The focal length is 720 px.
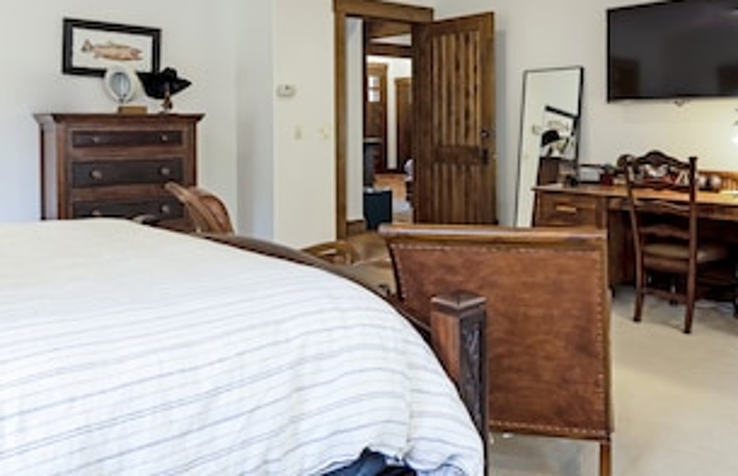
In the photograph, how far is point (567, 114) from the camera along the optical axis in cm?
535

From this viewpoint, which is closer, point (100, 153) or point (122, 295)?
point (122, 295)

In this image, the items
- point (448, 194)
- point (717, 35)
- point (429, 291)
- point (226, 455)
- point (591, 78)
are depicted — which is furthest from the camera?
point (448, 194)

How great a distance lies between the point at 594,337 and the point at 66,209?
355cm

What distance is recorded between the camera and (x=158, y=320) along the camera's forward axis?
1.40 metres

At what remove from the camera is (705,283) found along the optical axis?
448 centimetres

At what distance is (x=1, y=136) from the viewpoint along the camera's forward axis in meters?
4.73

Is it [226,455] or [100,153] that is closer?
[226,455]

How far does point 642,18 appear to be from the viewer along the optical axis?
15.4ft

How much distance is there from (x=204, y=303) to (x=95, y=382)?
0.95 ft

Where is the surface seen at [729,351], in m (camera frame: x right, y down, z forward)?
(1.83, 0.56, 3.69)

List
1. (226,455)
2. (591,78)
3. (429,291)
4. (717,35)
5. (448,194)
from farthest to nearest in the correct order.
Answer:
1. (448,194)
2. (591,78)
3. (717,35)
4. (429,291)
5. (226,455)

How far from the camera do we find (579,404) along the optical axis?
208 cm

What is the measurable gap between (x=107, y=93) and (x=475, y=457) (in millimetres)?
4214

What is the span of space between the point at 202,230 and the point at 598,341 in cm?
174

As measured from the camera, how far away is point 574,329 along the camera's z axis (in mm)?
2026

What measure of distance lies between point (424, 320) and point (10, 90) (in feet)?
12.9

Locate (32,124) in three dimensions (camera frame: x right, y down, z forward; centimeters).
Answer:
(-223, -77, 485)

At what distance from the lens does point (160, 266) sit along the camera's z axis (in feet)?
6.00

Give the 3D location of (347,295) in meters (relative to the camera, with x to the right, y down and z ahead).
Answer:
(-0.05, 0.12, 1.62)

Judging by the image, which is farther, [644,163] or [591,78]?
[591,78]

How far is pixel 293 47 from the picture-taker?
531cm

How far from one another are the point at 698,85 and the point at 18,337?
432 centimetres
